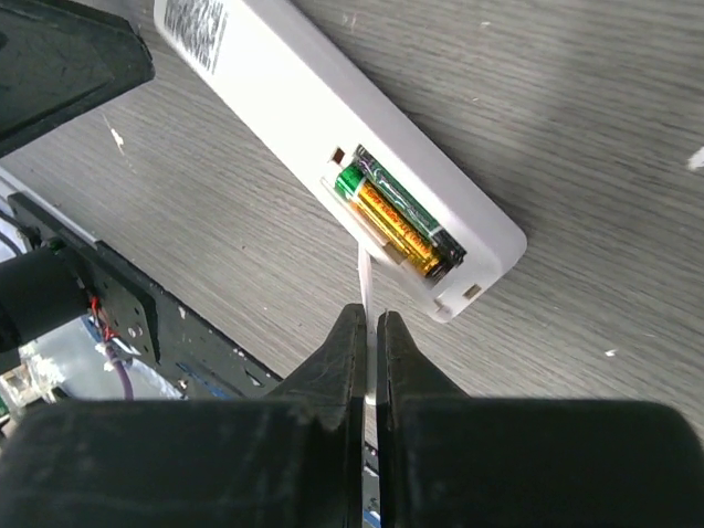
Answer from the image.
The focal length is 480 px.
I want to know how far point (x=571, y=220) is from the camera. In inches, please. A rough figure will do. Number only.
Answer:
5
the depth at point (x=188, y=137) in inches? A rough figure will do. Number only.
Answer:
9
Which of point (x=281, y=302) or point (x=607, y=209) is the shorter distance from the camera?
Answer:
point (x=607, y=209)
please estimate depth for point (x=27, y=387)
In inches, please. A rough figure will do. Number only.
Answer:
28
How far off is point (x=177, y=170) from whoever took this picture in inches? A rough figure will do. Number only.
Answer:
10
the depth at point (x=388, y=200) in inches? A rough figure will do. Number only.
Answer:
6
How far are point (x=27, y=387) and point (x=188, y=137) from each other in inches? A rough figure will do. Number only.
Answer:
26
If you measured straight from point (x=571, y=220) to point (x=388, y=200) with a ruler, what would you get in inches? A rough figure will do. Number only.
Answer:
2
